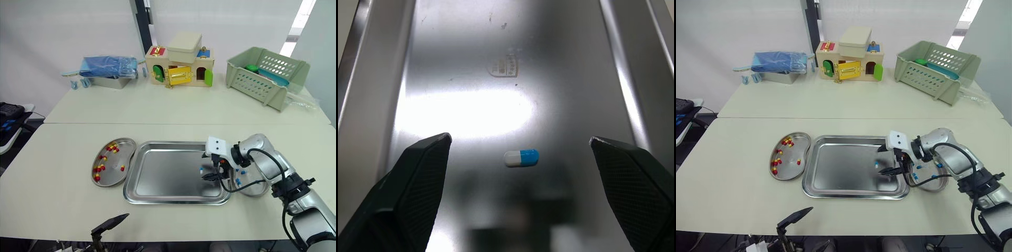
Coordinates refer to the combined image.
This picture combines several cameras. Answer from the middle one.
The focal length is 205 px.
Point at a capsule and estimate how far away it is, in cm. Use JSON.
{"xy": [522, 159], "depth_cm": 12.4}
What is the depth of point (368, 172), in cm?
11.7
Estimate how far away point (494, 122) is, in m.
0.14
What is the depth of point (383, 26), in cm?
14.5
